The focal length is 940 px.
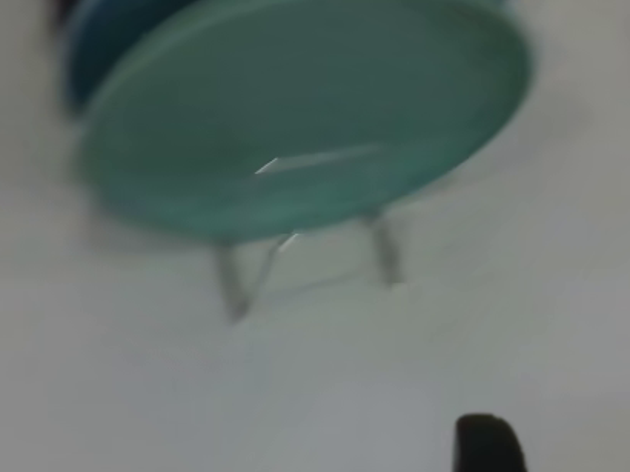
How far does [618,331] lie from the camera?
49.8cm

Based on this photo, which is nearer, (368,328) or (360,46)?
(360,46)

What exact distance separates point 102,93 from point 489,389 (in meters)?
0.247

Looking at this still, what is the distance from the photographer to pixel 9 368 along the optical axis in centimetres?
46.4

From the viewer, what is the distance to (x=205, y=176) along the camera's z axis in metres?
0.443

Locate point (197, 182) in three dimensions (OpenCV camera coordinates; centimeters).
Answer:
(-5.5, -2.5, 44.6)

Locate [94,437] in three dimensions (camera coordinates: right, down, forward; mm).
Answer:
(-106, 97, 457)

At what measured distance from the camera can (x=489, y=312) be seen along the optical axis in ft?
1.623

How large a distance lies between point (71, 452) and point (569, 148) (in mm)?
309

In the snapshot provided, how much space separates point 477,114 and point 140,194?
160mm

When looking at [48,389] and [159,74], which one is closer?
[159,74]

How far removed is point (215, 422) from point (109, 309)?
3.06 inches

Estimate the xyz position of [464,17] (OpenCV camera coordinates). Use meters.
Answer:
(0.058, -0.085, 0.367)

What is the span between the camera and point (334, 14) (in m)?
0.351

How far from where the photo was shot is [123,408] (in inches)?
18.22

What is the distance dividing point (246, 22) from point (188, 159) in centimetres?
9.9

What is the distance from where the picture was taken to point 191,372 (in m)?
0.471

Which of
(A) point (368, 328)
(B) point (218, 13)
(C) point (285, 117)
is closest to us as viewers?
(B) point (218, 13)

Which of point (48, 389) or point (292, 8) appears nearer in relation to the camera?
point (292, 8)

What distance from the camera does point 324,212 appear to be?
0.487 metres

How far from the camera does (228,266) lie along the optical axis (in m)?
0.488

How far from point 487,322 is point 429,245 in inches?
2.02

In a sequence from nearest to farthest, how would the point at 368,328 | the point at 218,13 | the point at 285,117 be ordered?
the point at 218,13, the point at 285,117, the point at 368,328
